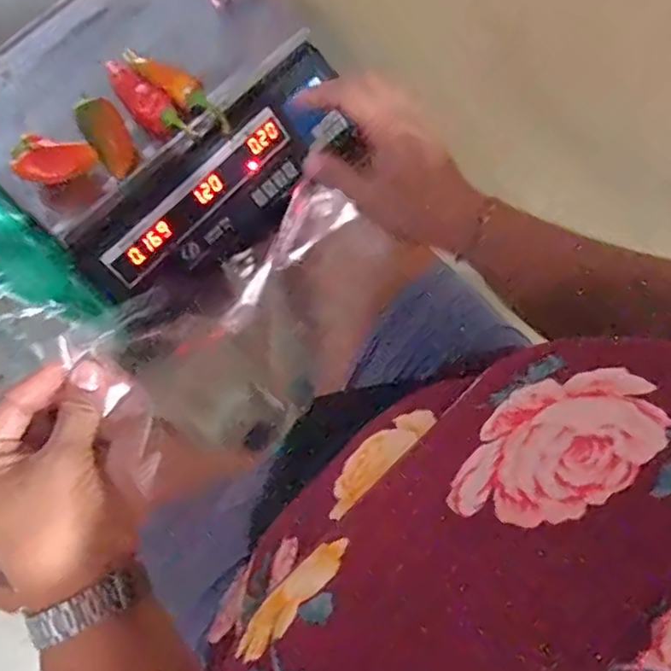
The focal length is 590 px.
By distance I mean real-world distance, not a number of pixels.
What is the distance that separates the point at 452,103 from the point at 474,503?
0.546 meters

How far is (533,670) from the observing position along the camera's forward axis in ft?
0.557

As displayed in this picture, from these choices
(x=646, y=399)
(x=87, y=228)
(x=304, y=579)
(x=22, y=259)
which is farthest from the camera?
(x=22, y=259)

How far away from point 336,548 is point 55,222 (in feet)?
1.498

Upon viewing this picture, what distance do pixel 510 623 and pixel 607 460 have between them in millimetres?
67

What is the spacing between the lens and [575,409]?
0.232 m

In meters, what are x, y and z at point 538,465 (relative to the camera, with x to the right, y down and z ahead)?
(0.076, 0.049, 0.221)

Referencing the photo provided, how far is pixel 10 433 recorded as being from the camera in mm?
301

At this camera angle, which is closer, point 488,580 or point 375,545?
point 488,580

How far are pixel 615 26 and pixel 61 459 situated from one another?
1.727 ft

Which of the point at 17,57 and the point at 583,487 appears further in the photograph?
the point at 17,57

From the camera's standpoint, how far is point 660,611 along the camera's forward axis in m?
0.166

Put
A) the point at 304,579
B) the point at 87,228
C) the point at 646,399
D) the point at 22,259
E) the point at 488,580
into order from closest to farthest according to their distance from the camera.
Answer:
the point at 488,580 < the point at 646,399 < the point at 304,579 < the point at 87,228 < the point at 22,259

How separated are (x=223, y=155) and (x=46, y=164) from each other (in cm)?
16.7

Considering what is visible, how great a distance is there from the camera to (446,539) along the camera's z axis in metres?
0.218

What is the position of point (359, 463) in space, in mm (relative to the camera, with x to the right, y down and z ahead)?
(14, 73, 337)

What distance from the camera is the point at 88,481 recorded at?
0.285 metres

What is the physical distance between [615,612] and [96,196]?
0.551 meters

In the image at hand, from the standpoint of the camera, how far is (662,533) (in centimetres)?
18.2

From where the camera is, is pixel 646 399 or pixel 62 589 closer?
pixel 646 399

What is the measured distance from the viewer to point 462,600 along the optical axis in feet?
0.647

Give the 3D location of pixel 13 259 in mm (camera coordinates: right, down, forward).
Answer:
(-347, -81, 638)

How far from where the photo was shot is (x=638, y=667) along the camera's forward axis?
0.159m
